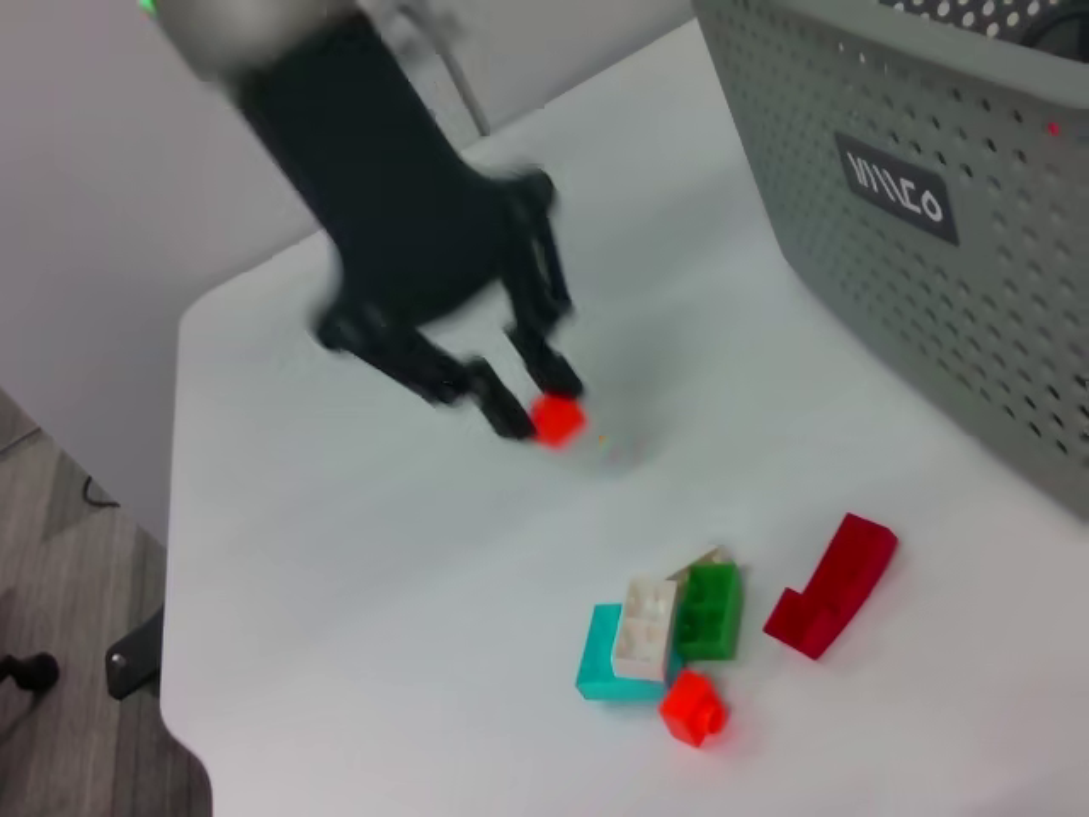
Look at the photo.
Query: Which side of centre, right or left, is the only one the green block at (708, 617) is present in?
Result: right
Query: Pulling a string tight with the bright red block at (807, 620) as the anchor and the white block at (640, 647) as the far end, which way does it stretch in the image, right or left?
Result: left
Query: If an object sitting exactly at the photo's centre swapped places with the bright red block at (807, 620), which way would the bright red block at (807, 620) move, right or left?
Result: left
